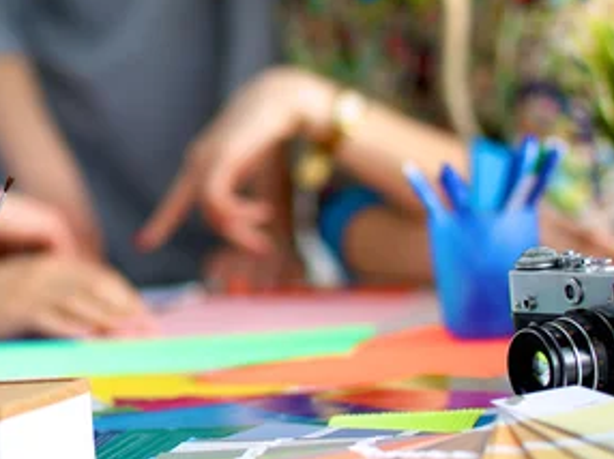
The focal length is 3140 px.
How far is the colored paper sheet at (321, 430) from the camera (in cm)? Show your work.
Edges: (231, 434), (399, 433)
Physical size parallel to the image plane ≈ 9.8 cm
Apparent size = √((399 − 231)² + (434 − 433)²) = 168 px
Depth = focal length × physical size ÷ apparent size = 3140 × 9.8 ÷ 168 = 183.2 cm
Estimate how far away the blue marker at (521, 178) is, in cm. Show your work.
Edges: (530, 135), (505, 210)
Physical size parallel to the image plane ≈ 5.8 cm
Apparent size = √((530 − 505)² + (210 − 135)²) = 79 px
Depth = focal length × physical size ÷ apparent size = 3140 × 5.8 ÷ 79 = 230.5 cm
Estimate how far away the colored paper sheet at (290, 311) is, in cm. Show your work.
Edges: (155, 315), (437, 309)
Physical size parallel to the image plane ≈ 23.0 cm
Apparent size = √((437 − 155)² + (315 − 309)²) = 282 px
Depth = focal length × physical size ÷ apparent size = 3140 × 23.0 ÷ 282 = 256.1 cm
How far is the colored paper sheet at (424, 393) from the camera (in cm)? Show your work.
Edges: (316, 394), (509, 393)
Physical size parallel to the image plane ≈ 12.1 cm
Apparent size = √((509 − 316)² + (394 − 393)²) = 193 px
Depth = focal length × physical size ÷ apparent size = 3140 × 12.1 ÷ 193 = 196.9 cm
